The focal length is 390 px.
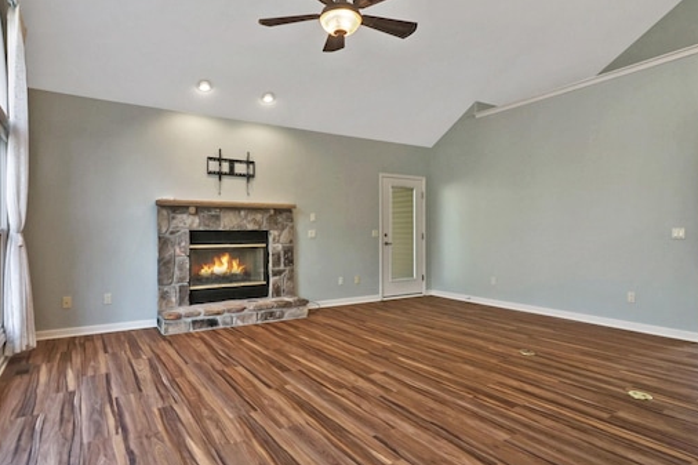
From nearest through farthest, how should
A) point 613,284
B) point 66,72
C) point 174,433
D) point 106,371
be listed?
point 174,433, point 106,371, point 66,72, point 613,284

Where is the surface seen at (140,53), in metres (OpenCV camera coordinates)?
(-2.15, -1.84, 3.97)

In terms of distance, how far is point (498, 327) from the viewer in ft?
15.2

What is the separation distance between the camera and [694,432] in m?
2.22

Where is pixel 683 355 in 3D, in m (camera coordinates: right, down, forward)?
(3.01, 1.11, 3.66)

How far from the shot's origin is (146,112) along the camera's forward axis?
459 centimetres

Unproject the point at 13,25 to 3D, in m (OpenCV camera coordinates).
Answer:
(-2.76, -1.70, 3.13)

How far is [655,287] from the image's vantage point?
174 inches

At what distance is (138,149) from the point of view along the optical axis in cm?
454

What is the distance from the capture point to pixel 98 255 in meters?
4.29

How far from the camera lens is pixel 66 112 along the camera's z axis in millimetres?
4154

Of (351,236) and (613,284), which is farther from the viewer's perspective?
(351,236)

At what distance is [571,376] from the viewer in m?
3.09

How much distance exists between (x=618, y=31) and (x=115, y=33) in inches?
237

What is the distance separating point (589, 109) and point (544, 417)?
4.08 metres

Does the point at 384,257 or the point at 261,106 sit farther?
the point at 384,257

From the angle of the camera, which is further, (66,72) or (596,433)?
(66,72)

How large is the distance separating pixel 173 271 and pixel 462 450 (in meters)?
3.82

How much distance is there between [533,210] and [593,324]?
164cm

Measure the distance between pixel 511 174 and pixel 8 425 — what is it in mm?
5995

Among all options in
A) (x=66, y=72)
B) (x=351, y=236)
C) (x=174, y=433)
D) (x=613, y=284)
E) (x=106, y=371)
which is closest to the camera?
(x=174, y=433)

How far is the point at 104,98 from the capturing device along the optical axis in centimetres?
433

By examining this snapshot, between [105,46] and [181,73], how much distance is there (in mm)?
748
